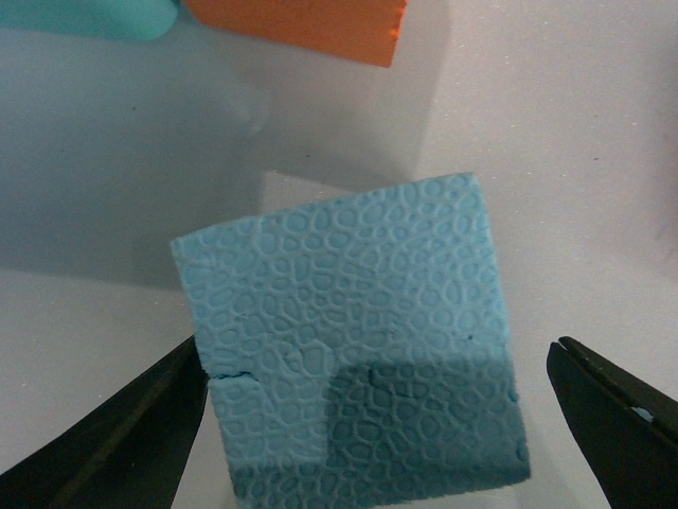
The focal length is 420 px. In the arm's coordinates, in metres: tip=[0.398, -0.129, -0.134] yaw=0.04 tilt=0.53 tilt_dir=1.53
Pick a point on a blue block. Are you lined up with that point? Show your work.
Blue block: at (344, 340)
Where the gripper would land: (375, 349)
Gap right in the image ≈ -0.009 m
Gap up in the image ≈ 0.006 m
Image right, in the arm's axes = (cos(yaw), sin(yaw)) = (cos(0.04), sin(0.04)) = (0.999, 0.040)
Image up, in the arm's axes = (-sin(yaw), cos(yaw)) = (-0.040, 0.999)
Move = gap right × image right + gap up × image up = -0.009 × (0.999, 0.040) + 0.006 × (-0.040, 0.999) = (-0.009, 0.006) m
New position = tip + move = (0.398, -0.129) + (-0.009, 0.006) = (0.389, -0.123) m
Length of the move = √((-0.009)² + 0.006²) = 0.011 m
Lined up (within 0.02 m)? 0.011 < 0.02, so yes
